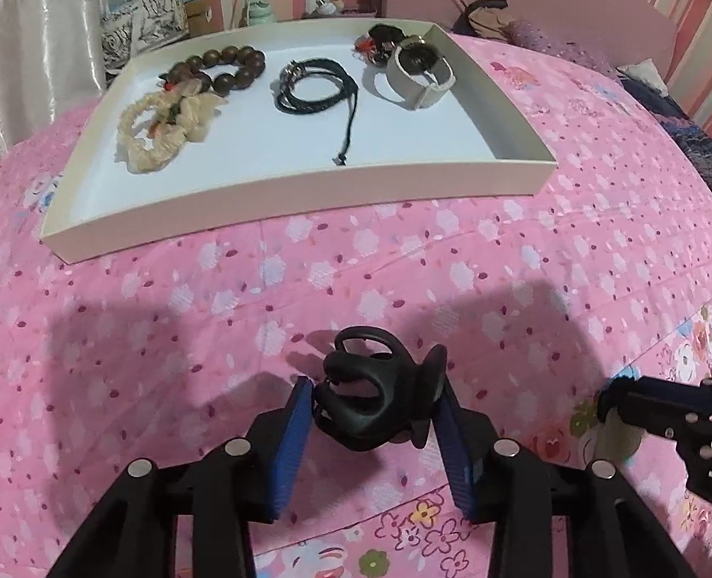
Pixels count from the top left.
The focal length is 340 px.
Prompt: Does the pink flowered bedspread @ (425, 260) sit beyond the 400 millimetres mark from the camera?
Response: no

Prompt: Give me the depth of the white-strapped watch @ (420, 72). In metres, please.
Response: 0.265 metres

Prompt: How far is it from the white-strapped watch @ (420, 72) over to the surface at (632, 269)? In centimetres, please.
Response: 25.1 centimetres

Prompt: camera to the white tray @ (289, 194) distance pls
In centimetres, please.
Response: 17.1 centimetres

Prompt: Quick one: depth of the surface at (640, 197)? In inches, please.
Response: 9.0 inches

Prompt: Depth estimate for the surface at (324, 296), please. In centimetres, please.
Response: 16.9 centimetres

